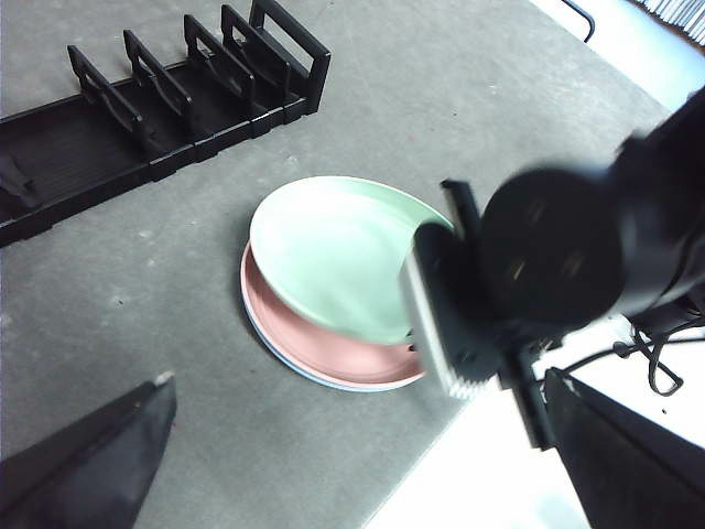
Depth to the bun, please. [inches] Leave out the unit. can't see any bun
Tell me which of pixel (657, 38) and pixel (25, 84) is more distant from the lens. pixel (657, 38)
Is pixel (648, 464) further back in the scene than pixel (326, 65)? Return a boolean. false
